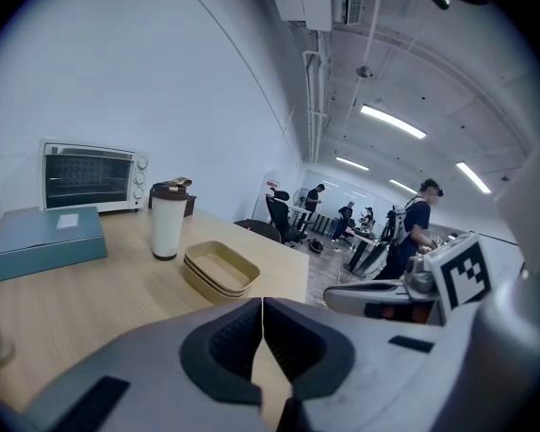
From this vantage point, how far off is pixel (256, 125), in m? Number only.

1.698

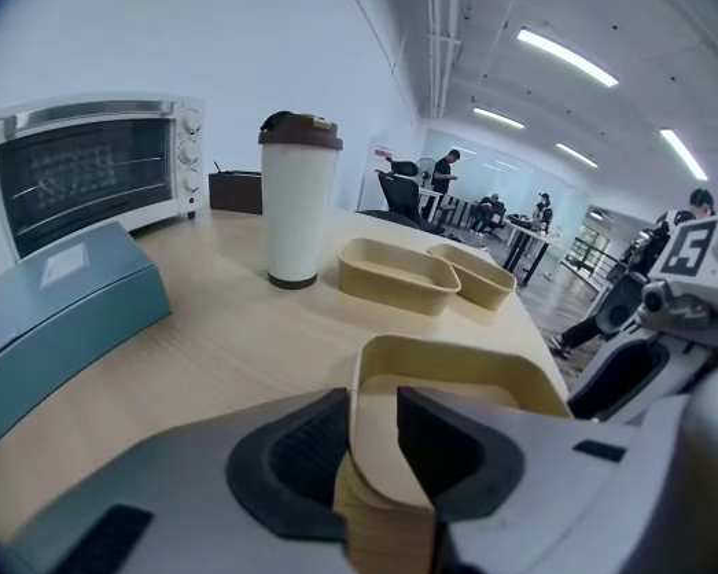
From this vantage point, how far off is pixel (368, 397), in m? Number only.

0.147

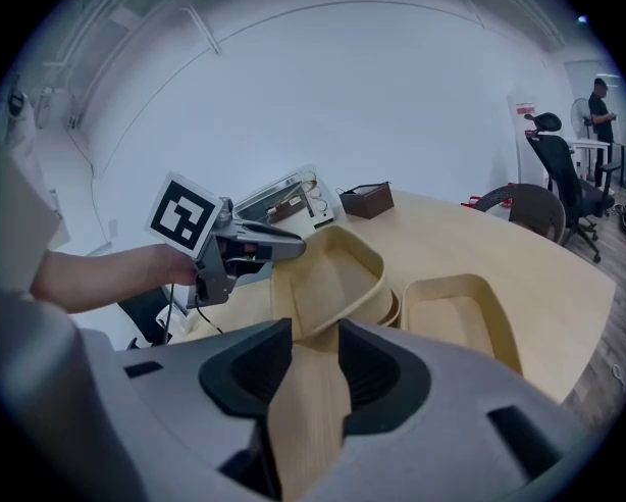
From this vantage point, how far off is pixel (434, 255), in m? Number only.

0.263

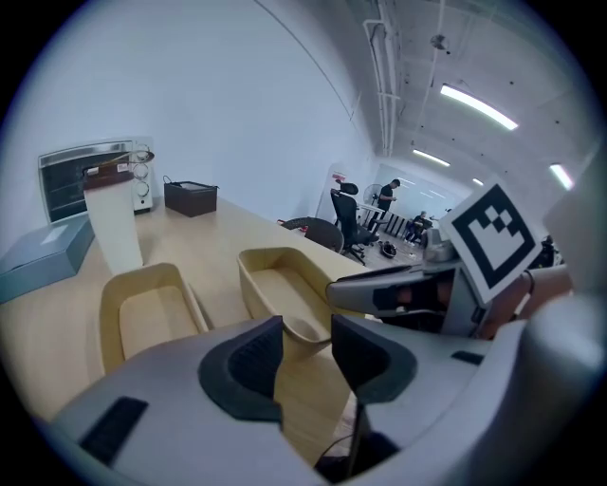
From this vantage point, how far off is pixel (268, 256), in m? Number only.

0.194

